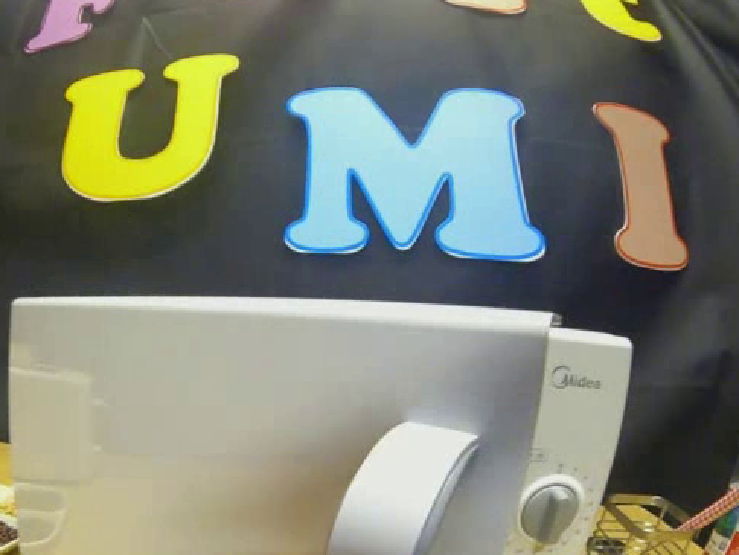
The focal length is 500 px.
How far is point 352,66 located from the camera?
27.61 inches

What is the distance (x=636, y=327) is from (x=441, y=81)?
463 mm

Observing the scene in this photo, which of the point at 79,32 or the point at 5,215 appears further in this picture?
the point at 79,32

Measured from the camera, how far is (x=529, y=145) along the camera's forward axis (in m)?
0.662

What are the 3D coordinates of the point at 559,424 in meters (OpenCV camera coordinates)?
(0.113, 0.085, 0.260)

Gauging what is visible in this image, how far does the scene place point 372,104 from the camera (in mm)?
677

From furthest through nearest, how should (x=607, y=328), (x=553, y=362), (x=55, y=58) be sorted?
(x=55, y=58) > (x=607, y=328) > (x=553, y=362)

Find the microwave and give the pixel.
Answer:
[293,461]

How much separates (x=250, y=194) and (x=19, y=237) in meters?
0.384

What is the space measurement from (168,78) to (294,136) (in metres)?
0.255

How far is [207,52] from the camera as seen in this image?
2.377ft

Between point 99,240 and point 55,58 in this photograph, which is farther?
point 55,58

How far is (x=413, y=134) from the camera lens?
2.181 feet

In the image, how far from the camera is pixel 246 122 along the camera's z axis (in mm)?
682

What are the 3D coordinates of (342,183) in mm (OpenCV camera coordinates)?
(-30, -141, 650)

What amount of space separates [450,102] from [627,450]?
583 mm

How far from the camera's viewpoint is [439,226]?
636mm

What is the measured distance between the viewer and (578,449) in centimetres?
25.8
